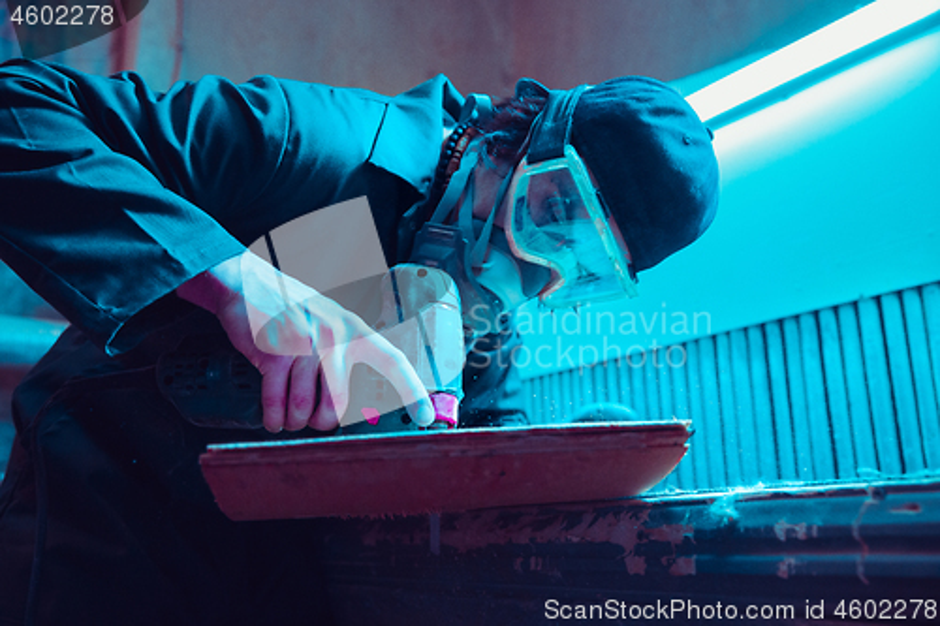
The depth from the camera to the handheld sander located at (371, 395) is 67.5 centimetres.
